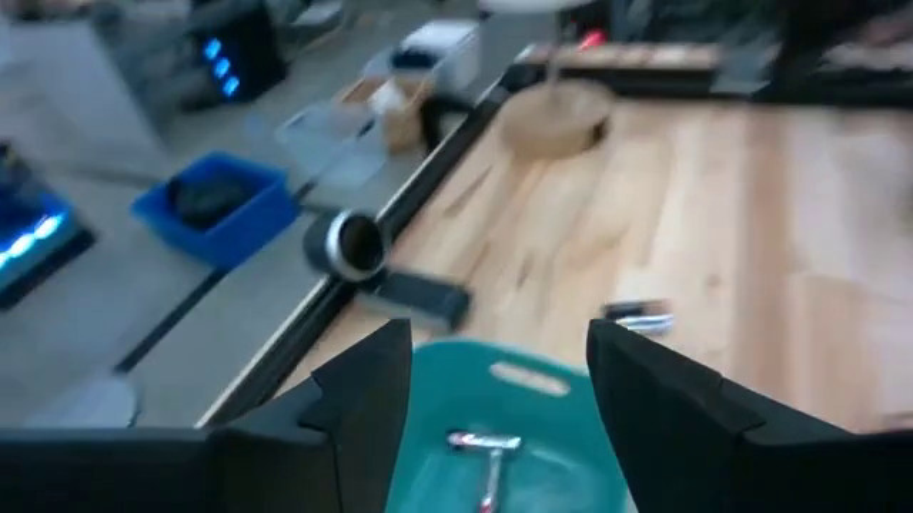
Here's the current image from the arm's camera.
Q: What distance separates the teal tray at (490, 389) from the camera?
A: 29.5 cm
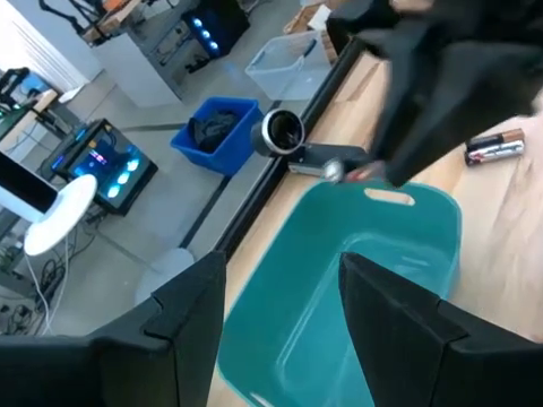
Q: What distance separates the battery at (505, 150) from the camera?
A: 34.6 cm
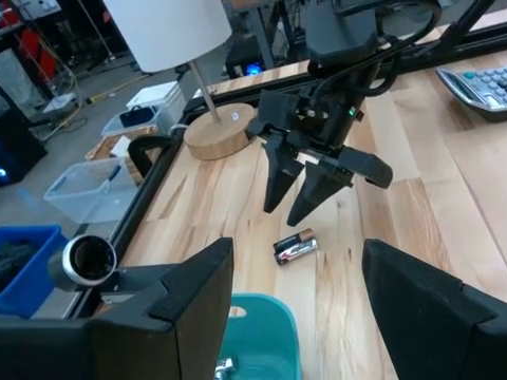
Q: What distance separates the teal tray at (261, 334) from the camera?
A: 28.6 cm
